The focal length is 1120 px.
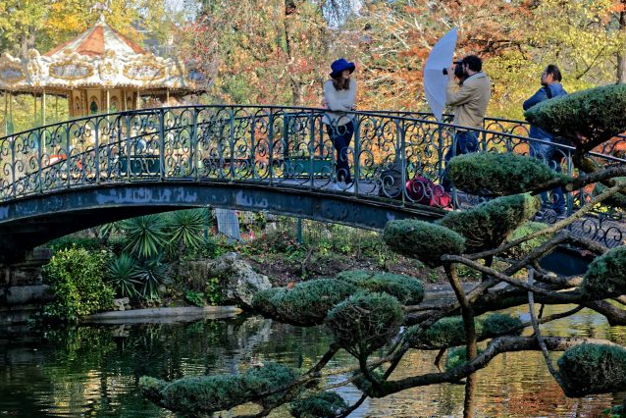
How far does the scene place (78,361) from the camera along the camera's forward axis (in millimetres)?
15135

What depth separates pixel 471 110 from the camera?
11042 mm

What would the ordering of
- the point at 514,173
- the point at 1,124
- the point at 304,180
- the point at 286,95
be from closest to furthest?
1. the point at 514,173
2. the point at 304,180
3. the point at 286,95
4. the point at 1,124

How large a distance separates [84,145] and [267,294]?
504 inches

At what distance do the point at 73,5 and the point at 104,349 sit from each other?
80.6 ft

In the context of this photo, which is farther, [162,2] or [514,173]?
[162,2]

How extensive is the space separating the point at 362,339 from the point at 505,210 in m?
1.13

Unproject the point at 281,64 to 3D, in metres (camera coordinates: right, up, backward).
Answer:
(-0.66, 2.99, -23.19)

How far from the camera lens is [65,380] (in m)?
13.7

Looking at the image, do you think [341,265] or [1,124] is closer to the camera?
[341,265]

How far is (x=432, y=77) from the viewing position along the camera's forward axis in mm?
10950

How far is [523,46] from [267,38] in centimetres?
630

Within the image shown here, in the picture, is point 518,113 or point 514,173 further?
point 518,113

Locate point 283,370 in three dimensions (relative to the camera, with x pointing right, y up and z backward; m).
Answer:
(-0.17, -0.91, -6.40)

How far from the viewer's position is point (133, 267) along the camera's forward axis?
65.0 feet

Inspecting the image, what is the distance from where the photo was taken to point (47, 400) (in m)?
12.5

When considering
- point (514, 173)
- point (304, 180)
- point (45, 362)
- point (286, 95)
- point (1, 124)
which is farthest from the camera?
point (1, 124)

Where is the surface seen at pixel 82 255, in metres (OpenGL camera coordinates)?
(-3.81, -0.77, -18.90)

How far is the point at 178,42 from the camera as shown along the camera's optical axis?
95.6 feet

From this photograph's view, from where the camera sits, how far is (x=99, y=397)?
12.5 metres

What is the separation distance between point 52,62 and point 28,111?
15.8 meters

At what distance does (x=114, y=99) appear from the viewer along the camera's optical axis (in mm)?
27863

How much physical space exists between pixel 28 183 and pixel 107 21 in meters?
22.8
